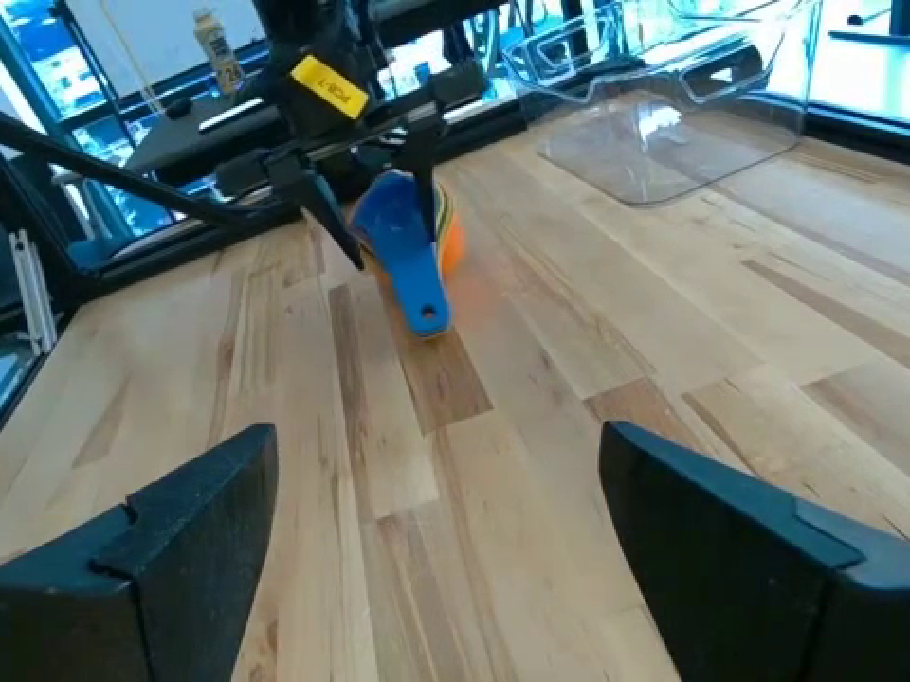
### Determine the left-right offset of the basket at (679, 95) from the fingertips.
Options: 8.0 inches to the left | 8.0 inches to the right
8.0 inches to the right

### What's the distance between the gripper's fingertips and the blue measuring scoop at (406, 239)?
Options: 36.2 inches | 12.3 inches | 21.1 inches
12.3 inches

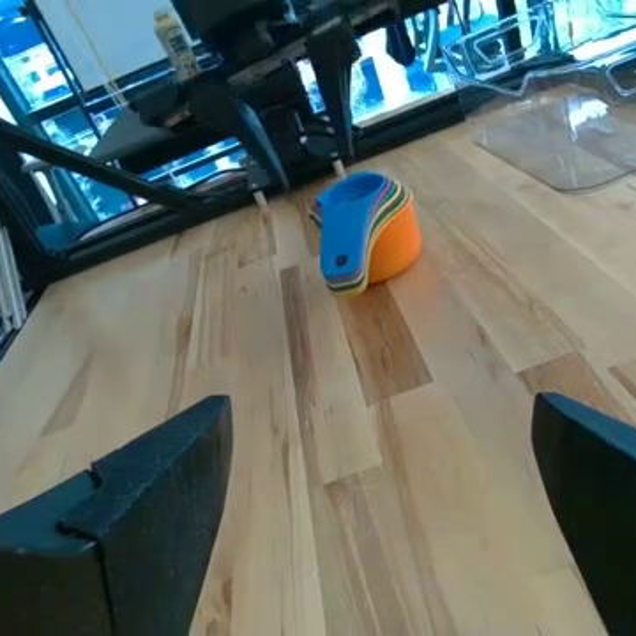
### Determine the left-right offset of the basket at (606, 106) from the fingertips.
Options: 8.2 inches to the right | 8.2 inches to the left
8.2 inches to the right

